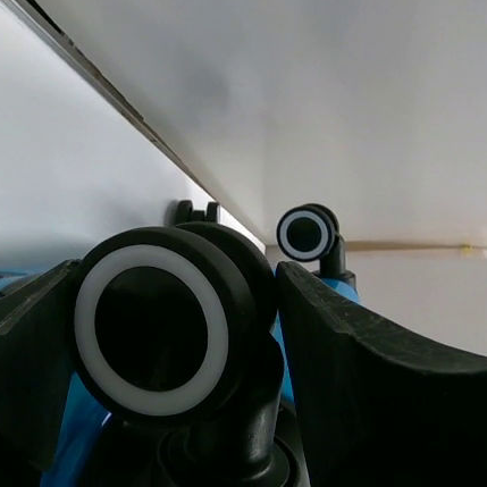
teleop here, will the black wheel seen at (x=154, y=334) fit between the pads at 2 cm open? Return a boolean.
False

